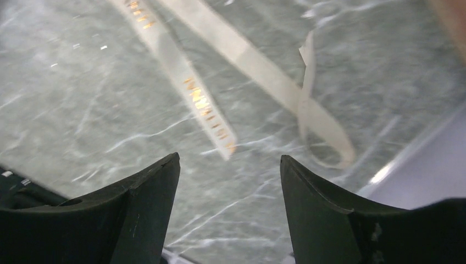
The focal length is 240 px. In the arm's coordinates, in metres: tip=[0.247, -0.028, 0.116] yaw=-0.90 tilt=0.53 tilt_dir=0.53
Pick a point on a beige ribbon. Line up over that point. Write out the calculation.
Beige ribbon: at (193, 11)
Going straight down, the gripper lands at: (224, 113)
Gap right in the picture ~ -0.026 m
Gap up in the picture ~ 0.097 m
Picture right, in the arm's axes = (cos(yaw), sin(yaw)) = (cos(-0.90), sin(-0.90)) = (0.622, -0.783)
Picture up, in the arm's axes = (-sin(yaw), cos(yaw)) = (0.783, 0.622)
Move = gap right * picture right + gap up * picture up = -0.026 * (0.622, -0.783) + 0.097 * (0.783, 0.622) = (0.060, 0.081) m
Goal = tip + move = (0.247, -0.028) + (0.060, 0.081) = (0.307, 0.053) m
Distance to move = sqrt(0.060**2 + 0.081**2) = 0.101 m
Lined up before the move (within 0.02 m)? 0.101 >= 0.02, so no
